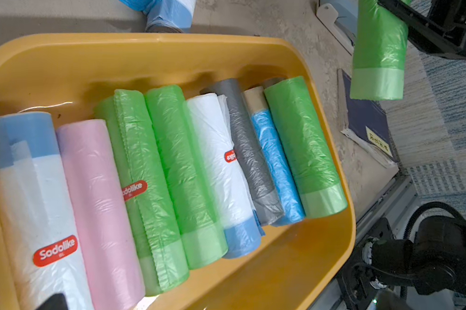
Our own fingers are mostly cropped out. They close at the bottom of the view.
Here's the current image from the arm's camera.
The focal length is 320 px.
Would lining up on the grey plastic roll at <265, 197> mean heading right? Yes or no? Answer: yes
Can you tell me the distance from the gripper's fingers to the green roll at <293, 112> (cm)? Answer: Around 26.9 cm, I'd say.
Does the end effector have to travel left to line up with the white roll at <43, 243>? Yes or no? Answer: yes
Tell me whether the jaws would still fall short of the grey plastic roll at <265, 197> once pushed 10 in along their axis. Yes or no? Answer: no
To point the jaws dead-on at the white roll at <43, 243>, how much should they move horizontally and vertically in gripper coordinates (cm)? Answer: The in-plane displacement from the gripper axis to the white roll at <43, 243> amounts to 10.8 cm to the left and 5.6 cm down.
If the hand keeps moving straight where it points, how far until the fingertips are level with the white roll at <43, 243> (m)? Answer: Roughly 0.077 m.
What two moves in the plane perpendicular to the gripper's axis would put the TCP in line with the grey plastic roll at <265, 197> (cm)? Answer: It's 4.2 cm to the right and 11.9 cm down.
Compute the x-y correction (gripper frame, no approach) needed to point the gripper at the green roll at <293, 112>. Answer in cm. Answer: In the gripper's own frame, pointing the fingers straight at the green roll at <293, 112> calls for a shift of 7.6 cm to the right and 5.5 cm down.
